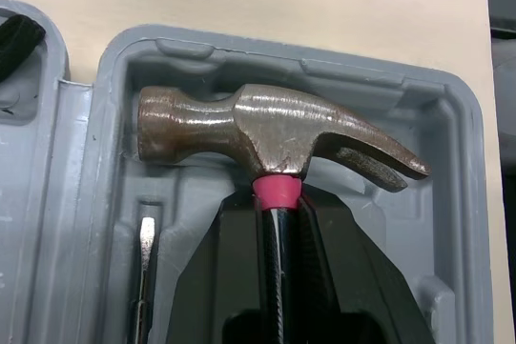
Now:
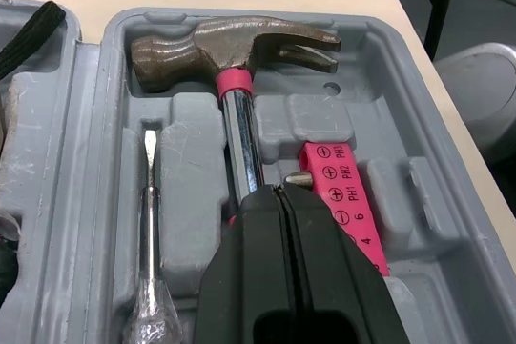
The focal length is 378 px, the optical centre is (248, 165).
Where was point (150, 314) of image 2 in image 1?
out of view
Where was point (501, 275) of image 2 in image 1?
out of view
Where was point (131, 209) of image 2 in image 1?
out of view
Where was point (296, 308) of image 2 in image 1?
on the gripper
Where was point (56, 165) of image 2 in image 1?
[30, 278]
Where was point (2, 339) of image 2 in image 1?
out of view
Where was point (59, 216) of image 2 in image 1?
out of view
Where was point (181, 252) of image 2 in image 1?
out of view
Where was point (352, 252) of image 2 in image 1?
on the gripper
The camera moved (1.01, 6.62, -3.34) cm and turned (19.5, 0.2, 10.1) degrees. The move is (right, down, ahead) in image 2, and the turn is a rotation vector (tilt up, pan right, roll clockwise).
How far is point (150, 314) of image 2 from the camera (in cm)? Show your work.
Match in image 1: out of view, so can't triangulate
Depth by eye ≈ 9.2 cm
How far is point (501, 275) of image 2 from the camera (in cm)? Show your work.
Match in image 1: out of view, so can't triangulate
Depth by eye ≈ 10.8 cm
